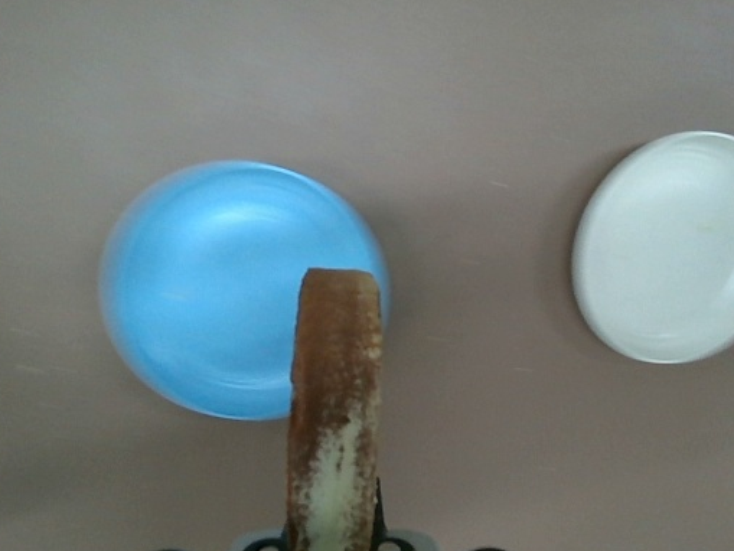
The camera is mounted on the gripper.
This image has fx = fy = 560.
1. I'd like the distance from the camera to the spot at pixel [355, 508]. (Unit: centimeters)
10.5 cm
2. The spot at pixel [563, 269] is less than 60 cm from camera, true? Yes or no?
yes
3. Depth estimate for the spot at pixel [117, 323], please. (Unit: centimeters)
41.4 cm
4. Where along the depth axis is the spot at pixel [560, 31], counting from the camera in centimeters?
43.7 cm
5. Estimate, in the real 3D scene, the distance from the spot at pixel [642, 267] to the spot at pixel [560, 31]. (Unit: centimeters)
21.0 cm
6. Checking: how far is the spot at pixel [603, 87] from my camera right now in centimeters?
45.1 cm
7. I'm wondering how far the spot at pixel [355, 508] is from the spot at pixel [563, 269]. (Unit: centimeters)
41.6 cm
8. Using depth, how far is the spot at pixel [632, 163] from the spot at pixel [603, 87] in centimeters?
6.6 cm
